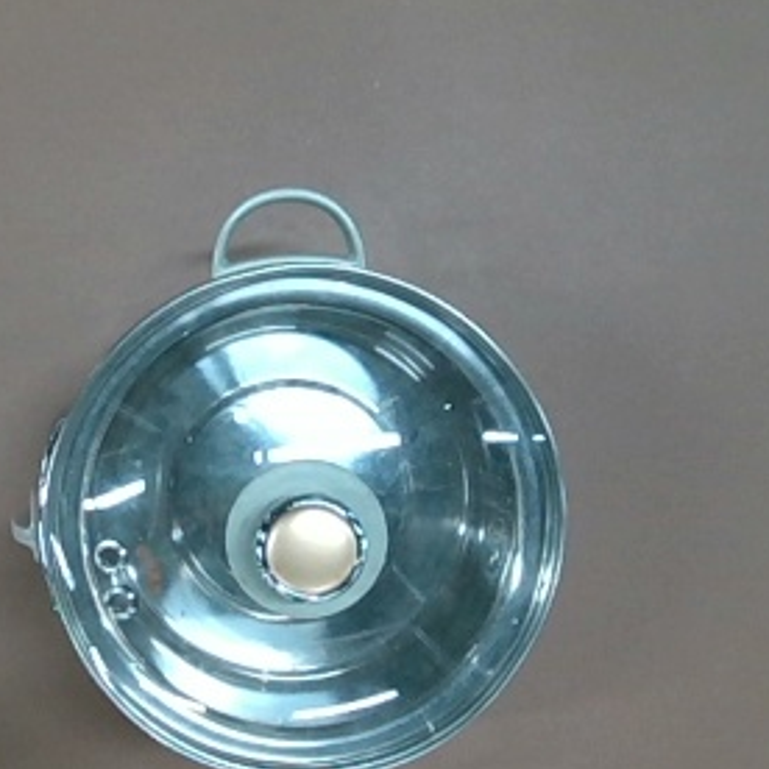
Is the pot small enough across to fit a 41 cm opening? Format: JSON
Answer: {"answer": true}
